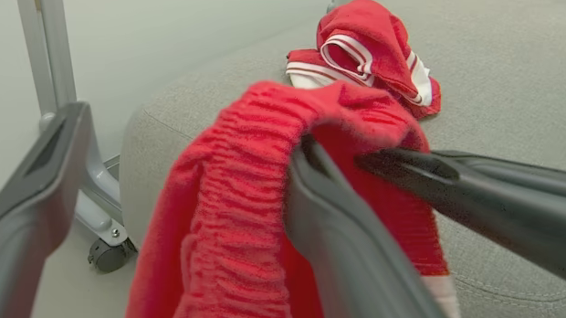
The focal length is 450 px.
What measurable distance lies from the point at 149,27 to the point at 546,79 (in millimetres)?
644

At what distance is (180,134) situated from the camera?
542mm

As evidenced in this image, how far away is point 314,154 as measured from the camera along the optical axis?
0.095m

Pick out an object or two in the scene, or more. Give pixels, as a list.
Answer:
- waistband (236,219)

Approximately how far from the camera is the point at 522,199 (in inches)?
5.45

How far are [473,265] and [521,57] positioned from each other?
1.375 feet

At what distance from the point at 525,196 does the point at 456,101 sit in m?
0.468

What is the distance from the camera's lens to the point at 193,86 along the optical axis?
1.988ft

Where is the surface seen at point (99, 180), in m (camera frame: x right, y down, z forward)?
(-0.346, 0.046, 0.817)

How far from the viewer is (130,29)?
0.814 meters

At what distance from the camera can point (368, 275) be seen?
7.5 cm

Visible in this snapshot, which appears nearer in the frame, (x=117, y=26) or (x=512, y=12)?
(x=117, y=26)

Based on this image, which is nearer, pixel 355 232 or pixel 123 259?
pixel 355 232

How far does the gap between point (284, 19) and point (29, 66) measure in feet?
2.503

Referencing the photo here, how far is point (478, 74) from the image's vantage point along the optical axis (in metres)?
0.644

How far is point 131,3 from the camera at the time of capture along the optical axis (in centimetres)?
79.3

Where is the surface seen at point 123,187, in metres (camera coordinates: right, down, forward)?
(-0.227, 0.045, 0.629)

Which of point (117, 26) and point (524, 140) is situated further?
point (117, 26)
